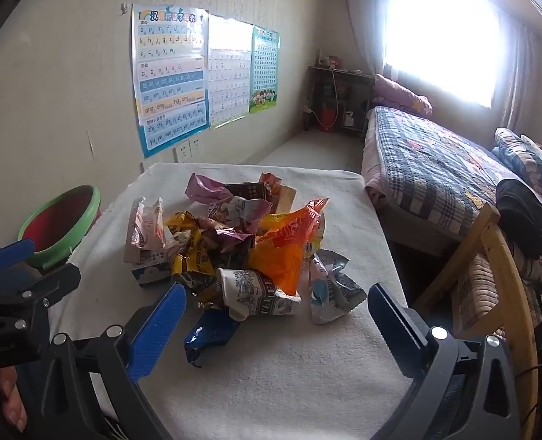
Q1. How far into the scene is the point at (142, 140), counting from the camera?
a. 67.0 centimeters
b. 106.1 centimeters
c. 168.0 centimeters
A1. a. 67.0 centimeters

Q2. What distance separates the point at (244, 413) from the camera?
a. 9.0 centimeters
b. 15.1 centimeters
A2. b. 15.1 centimeters

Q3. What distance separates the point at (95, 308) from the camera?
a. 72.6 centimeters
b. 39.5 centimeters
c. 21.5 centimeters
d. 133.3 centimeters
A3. c. 21.5 centimeters

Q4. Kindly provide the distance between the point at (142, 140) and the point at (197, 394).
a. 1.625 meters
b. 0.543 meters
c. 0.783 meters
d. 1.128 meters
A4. c. 0.783 meters

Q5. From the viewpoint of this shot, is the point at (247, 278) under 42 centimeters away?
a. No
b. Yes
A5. b. Yes

